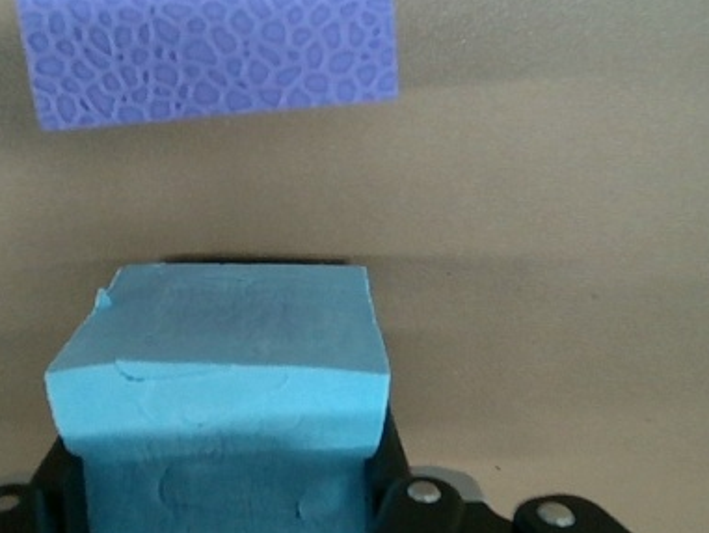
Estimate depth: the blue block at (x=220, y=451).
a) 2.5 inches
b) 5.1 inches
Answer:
b)
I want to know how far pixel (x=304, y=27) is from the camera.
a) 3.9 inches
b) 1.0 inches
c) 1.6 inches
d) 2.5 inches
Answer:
a)
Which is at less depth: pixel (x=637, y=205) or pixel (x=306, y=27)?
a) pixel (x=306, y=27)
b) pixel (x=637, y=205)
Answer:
a)
